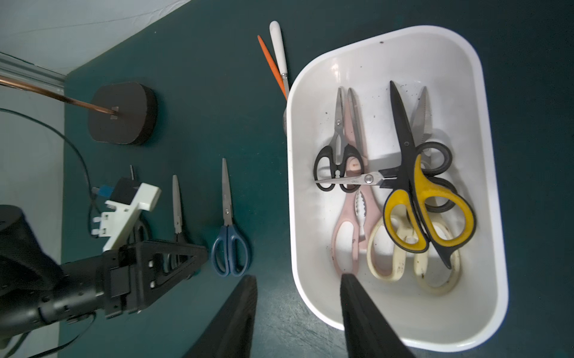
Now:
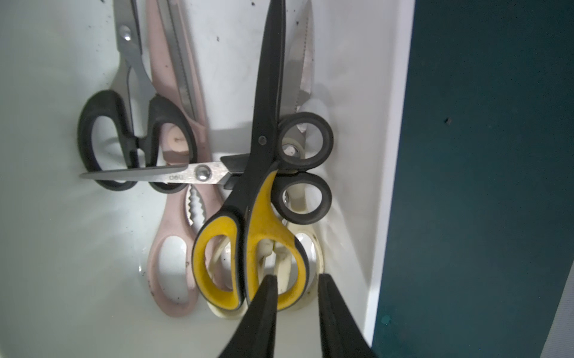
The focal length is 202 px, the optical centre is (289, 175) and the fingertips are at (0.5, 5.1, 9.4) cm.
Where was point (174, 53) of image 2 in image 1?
[355, 126]
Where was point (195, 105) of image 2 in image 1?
[362, 148]
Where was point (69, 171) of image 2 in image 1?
[307, 181]
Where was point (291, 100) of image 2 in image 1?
[418, 139]
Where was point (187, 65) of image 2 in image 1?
[360, 130]
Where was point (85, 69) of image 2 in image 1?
[317, 140]
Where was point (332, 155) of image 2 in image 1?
[453, 165]
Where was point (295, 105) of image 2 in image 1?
[422, 140]
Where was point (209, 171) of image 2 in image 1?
[372, 177]
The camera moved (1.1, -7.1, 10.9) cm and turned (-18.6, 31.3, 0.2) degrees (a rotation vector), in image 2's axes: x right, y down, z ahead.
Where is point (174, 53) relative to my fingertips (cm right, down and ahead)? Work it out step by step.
Match in image 1: (355, 126)
Lens distortion: small
With the camera's turn undone = (355, 126) rotated by (18.6, -31.3, -0.2) degrees = (241, 49)
Parallax in x = 241 - 174 = 67 px
Pixels from centre = 241 - 289 = -48 px
Depth = (focal length · move right - pixels from centre · move ahead) / parallax = (202 · 1.1 - (-48) · 10.9) / 67 = (222.2 - (-523.2)) / 67 = 745.4 / 67 = 11.1 cm
Right of the camera ≈ -6.4 cm
Down from the camera ≈ -6.3 cm
From the fingertips = (right, down, depth) - fingertips = (-6.4, -6.3, 11.1) - (0.5, 5.1, 9.4) = (-6.9, -11.4, 1.7) cm
If I closed now, would that point be between the fingertips? no
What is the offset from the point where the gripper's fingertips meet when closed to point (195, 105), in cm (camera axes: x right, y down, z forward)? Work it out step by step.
Match in image 1: (362, 148)
Lens distortion: small
With the camera's turn undone = (362, 148) rotated by (18.6, -31.3, -0.2) degrees = (248, 77)
Parallax in x = 248 - 195 = 53 px
Pixels from centre = 248 - 289 = -41 px
Depth = (focal length · move right - pixels from centre · move ahead) / parallax = (202 · 1.1 - (-41) · 10.9) / 53 = (222.2 - (-446.9)) / 53 = 669.1 / 53 = 12.6 cm
Right of the camera ≈ -5.9 cm
Down from the camera ≈ -4.1 cm
From the fingertips = (right, down, depth) - fingertips = (-5.9, -4.1, 12.6) - (0.5, 5.1, 9.4) = (-6.4, -9.2, 3.2) cm
If I closed now, would that point be between the fingertips? no
